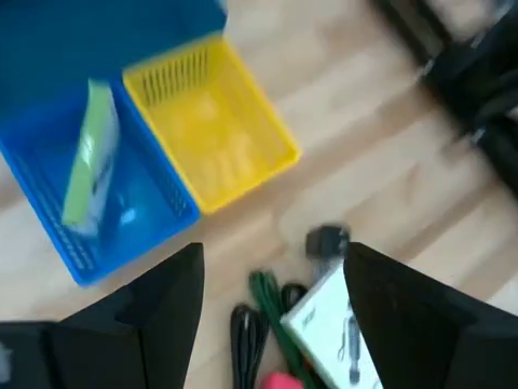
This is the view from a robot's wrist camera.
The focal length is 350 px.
Horizontally, is the small blue tray at (x=151, y=210) on the left of the gripper?
=> yes
Toward the yellow tray at (x=220, y=133) in the image: is the small blue tray at (x=151, y=210) moved up or down?
=> up
Should the gripper move right or left so that it ends up farther from the yellow tray at (x=220, y=133)?
=> right
